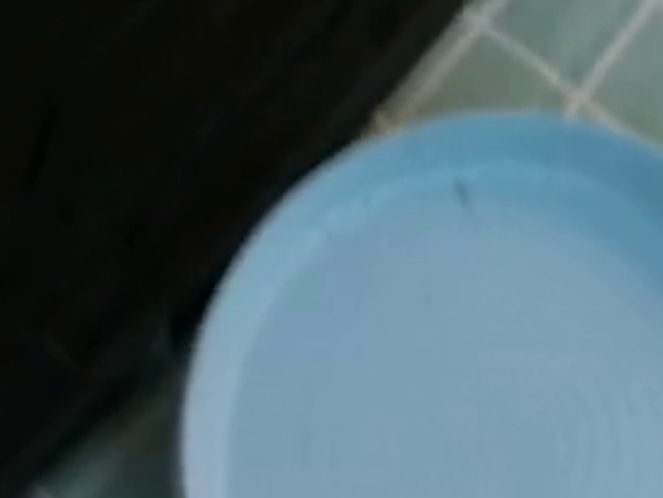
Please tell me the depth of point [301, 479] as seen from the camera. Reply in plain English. About 0.406 meters.
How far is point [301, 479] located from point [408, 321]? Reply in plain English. 0.055 meters
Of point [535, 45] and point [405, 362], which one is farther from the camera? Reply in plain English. Point [535, 45] sits farther back.
